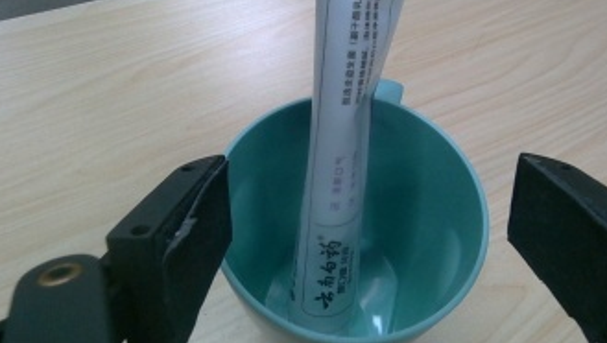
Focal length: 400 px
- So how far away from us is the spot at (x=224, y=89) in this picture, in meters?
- Approximately 0.289 m.
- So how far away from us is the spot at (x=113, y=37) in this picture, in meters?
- Approximately 0.320 m.
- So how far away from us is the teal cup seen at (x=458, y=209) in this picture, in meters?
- Approximately 0.137 m.
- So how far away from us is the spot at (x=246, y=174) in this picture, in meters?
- Approximately 0.147 m.
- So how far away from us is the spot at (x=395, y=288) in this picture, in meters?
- Approximately 0.203 m.
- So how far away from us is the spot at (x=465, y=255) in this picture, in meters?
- Approximately 0.125 m.
